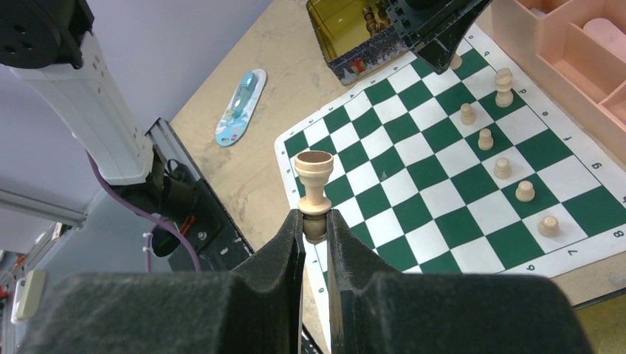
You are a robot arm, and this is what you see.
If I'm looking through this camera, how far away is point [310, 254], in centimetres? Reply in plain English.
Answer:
Point [310, 254] lies at roughly 41.3 cm from the camera.
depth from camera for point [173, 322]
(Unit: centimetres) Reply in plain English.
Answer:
The z-distance from the camera to point [173, 322] is 3.1 cm.
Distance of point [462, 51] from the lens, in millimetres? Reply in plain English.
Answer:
In camera coordinates, point [462, 51] has a depth of 416 mm.
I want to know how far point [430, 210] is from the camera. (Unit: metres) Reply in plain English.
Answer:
The estimated depth of point [430, 210] from the camera is 0.359 m.
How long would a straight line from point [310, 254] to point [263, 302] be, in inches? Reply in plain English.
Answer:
From point [310, 254] to point [263, 302] it is 14.8 in.
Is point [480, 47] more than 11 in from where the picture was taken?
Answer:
yes
